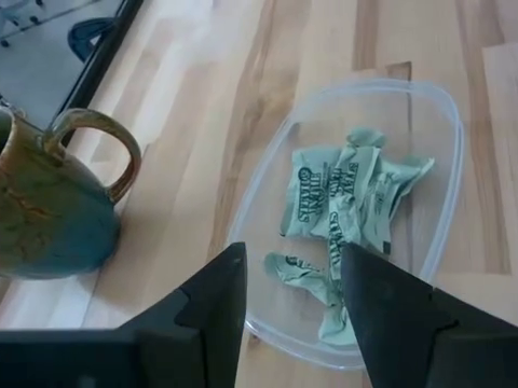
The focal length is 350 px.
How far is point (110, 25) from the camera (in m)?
0.459
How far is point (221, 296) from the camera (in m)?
0.070
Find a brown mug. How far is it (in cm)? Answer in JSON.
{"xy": [13, 194], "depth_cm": 19.5}
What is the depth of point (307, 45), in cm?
30.6
